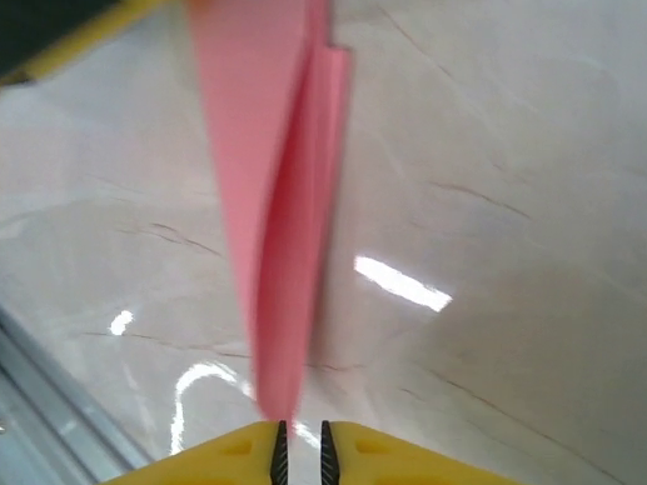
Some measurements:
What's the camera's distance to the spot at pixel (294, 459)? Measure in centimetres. 13.4 centimetres.
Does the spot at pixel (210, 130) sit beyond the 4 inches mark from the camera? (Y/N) Y.
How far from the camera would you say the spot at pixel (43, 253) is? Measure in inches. 8.4 inches.
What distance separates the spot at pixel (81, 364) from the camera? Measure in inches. 8.2 inches.
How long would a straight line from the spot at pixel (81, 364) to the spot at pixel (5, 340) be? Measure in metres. 0.093 metres.
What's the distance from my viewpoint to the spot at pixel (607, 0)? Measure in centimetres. 7.7 centimetres.
